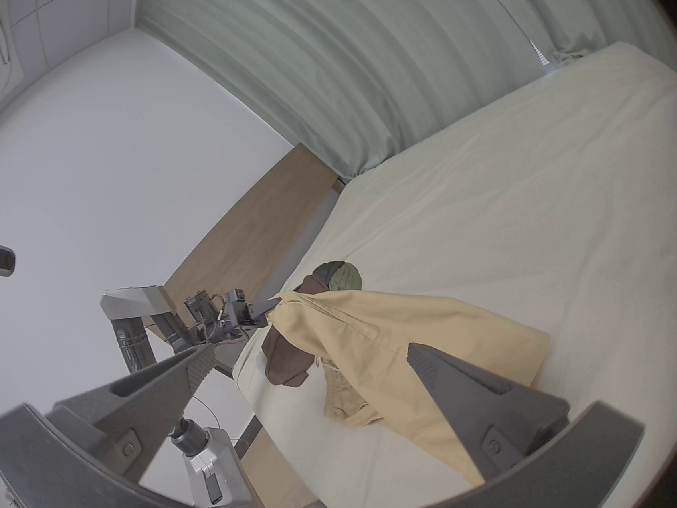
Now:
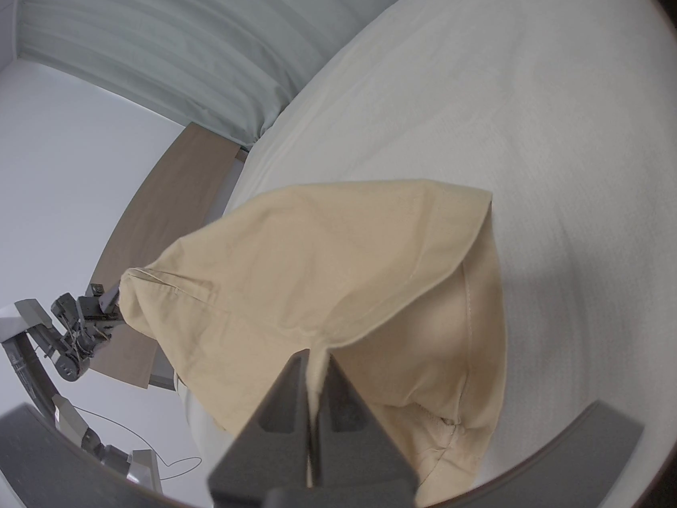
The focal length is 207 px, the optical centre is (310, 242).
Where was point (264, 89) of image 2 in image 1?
[377, 135]
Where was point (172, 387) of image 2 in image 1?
[230, 375]
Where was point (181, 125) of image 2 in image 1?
[290, 144]
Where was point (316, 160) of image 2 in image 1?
[448, 252]
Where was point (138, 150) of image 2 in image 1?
[248, 156]
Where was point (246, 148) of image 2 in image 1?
[343, 180]
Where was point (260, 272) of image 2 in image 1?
[438, 338]
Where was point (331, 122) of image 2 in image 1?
[461, 221]
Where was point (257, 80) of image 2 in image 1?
[373, 126]
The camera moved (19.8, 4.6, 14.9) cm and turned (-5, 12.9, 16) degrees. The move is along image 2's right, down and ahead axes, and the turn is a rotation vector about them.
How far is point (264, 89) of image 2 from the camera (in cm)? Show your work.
Same point in image 1: (377, 135)
Lens distortion: too large to triangulate
Depth by eye ≈ 97.2 cm
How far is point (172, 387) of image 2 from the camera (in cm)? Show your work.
Same point in image 1: (230, 375)
Lens distortion: too large to triangulate
Depth by eye ≈ 67.5 cm
